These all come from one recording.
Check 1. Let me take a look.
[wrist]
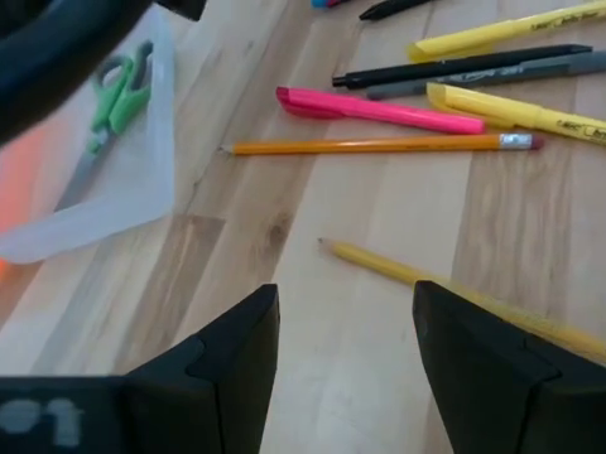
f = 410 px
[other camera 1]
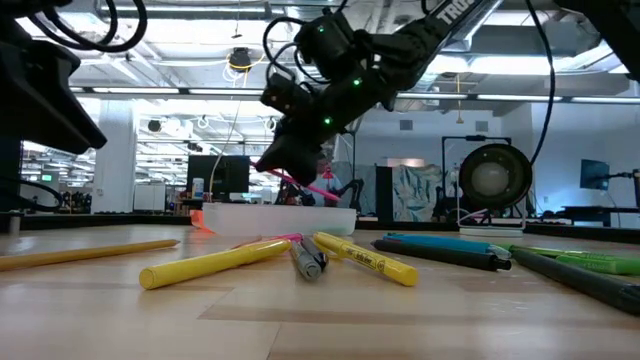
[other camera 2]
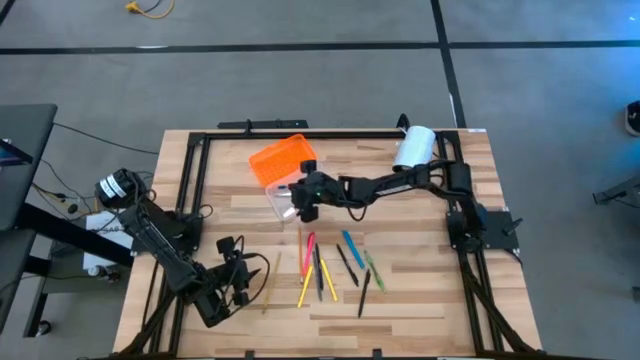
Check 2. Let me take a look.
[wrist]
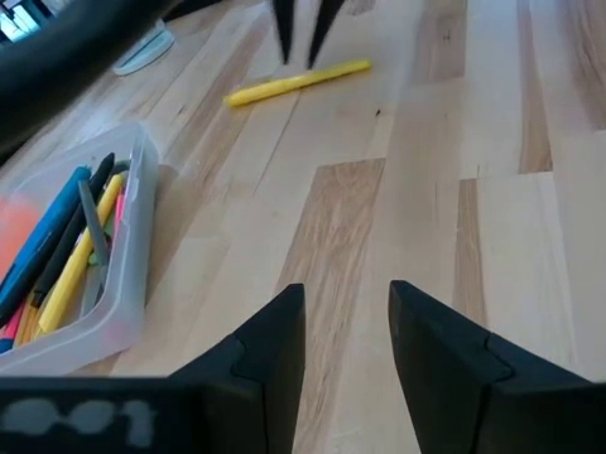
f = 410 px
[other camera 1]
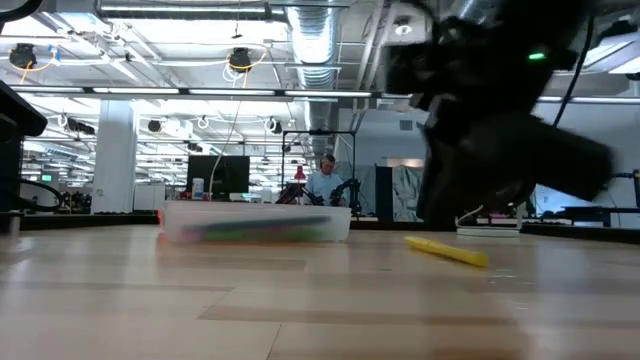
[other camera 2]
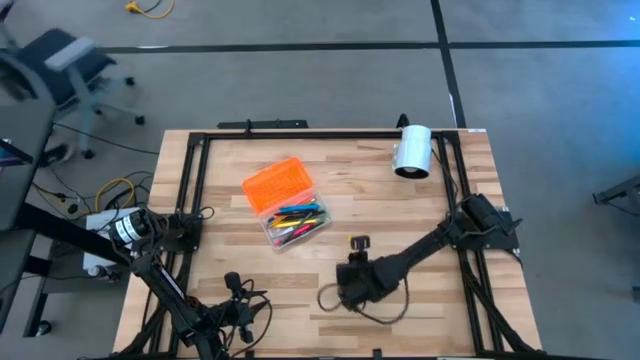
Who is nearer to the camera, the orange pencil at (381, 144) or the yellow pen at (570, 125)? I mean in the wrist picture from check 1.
the yellow pen
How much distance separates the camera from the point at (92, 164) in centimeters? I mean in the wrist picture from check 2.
36.4 centimeters
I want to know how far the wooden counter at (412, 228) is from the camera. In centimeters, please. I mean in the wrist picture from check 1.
20.3 centimeters
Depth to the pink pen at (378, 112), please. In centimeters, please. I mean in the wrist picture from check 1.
24.1 centimeters
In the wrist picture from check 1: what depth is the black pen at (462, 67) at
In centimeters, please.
23.6 centimeters
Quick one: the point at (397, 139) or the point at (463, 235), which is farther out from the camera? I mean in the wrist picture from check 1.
the point at (397, 139)
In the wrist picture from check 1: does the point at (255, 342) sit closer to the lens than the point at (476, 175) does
yep
